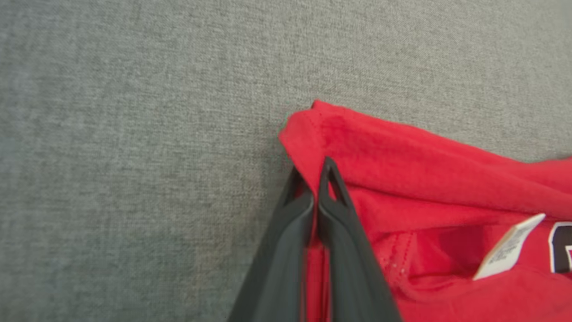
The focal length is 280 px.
I'm checking: point 69,82 further than 7.6 cm from the camera? Answer yes or no. Yes.
In terms of distance from the camera, does point 337,21 exceed point 14,202? Answer yes or no. Yes.
Could you estimate how far point 404,98 is from the camera, in cm? Tell me briefly. The depth is 13.8 cm.
What's the range from the camera to point 169,56, in cm? Tell me briefly. About 11.0 cm from the camera.
Looking at this photo, what's the depth of point 285,9, in cm? Tell me briefly. The depth is 13.1 cm.
How far is point 393,40 from me, looking through this camera, in cm? Tell me briefly. I'd estimate 14.6 cm.
